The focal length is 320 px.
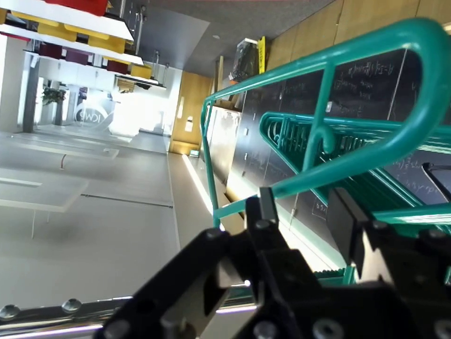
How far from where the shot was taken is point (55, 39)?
4261 mm

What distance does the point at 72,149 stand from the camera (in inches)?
262.82

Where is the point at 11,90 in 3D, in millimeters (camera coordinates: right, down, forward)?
(-4534, -1674, 7021)

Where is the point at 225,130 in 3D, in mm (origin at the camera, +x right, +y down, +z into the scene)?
(2, -824, 6748)

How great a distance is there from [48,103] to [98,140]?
4.382ft

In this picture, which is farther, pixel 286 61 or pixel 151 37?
pixel 151 37

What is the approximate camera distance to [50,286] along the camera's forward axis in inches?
97.45

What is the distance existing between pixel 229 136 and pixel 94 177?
260.3cm

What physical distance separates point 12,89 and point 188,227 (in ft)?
18.142

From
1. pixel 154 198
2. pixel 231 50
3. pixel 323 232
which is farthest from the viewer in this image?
pixel 231 50

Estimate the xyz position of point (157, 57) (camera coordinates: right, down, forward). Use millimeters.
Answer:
(-1550, -2555, 7452)

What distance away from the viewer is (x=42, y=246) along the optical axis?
3.024 m

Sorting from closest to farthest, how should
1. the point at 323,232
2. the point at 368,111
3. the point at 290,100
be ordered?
the point at 368,111 → the point at 323,232 → the point at 290,100

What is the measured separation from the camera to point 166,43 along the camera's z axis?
21.495ft

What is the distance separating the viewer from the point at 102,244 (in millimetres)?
3277

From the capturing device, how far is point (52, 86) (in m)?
7.326

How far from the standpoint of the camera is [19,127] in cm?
723.0

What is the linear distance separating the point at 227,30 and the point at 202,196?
2.688 metres

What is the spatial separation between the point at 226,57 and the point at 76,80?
3.357m

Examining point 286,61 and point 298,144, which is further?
point 286,61

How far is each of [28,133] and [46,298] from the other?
6.071 m

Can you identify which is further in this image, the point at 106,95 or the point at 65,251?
the point at 106,95

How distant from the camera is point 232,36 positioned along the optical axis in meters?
5.141
